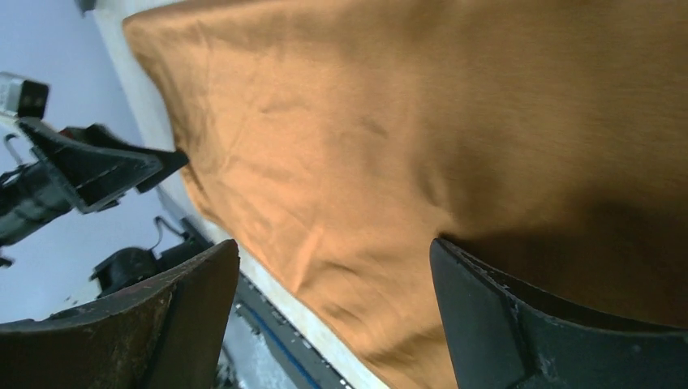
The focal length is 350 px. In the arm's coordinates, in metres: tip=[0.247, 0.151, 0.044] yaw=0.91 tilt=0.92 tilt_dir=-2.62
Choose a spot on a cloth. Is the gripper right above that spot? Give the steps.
Cloth: pixel (390, 123)
Going straight down, the gripper lands at: (391, 215)
Gap right in the picture ≈ -0.004 m
Gap up in the picture ≈ 0.045 m
Picture right, in the arm's axes = (cos(yaw), sin(yaw)) = (cos(0.91), sin(0.91)) = (0.614, 0.790)
Picture up, in the arm's axes = (-sin(yaw), cos(yaw)) = (-0.790, 0.614)
Move = gap right × picture right + gap up × picture up = -0.004 × (0.614, 0.790) + 0.045 × (-0.790, 0.614) = (-0.038, 0.024) m
Goal = tip + move = (0.247, 0.151) + (-0.038, 0.024) = (0.209, 0.175) m
Length of the move = √((-0.038)² + 0.024²) = 0.045 m
Lined up (within 0.02 m)? 0.045 ≥ 0.02, so no
